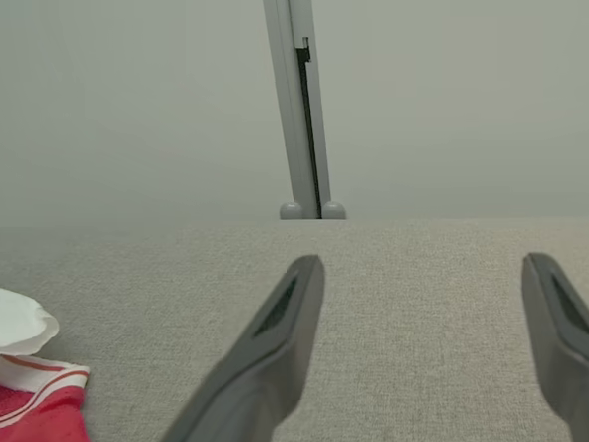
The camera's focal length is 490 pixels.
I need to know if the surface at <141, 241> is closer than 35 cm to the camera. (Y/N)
N

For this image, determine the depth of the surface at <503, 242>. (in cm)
The camera is 40.8 cm from the surface at <503, 242>.

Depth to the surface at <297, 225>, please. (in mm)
I'd say 490 mm.

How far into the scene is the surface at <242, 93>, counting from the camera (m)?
0.799 m, roughly.

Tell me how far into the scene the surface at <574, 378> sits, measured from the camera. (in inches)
Close to 2.8 in.

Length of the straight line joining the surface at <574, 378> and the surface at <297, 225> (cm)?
Approximately 42.2 cm.

